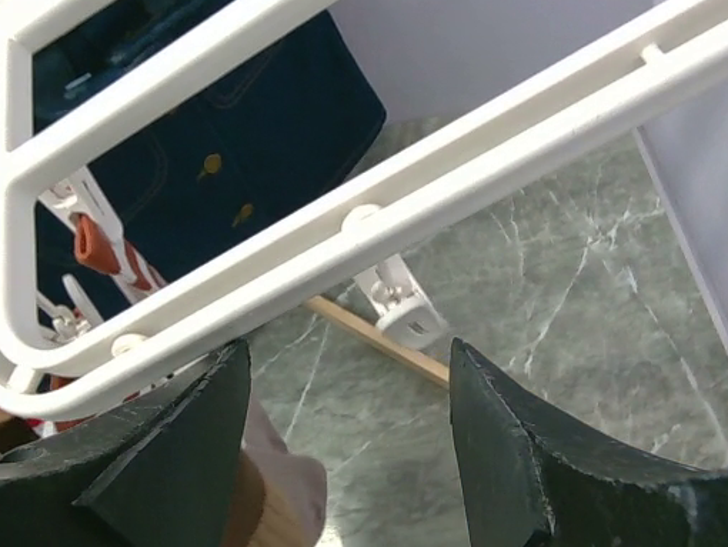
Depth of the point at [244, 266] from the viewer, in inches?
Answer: Looks like 5.6 inches.
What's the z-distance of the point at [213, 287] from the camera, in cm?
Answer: 14.5 centimetres from the camera.
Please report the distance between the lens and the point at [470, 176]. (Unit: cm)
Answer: The depth is 12.9 centimetres.
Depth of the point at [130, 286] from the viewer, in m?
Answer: Its depth is about 0.269 metres.
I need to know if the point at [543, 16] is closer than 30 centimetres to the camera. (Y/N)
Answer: N
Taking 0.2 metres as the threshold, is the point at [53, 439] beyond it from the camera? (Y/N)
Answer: N
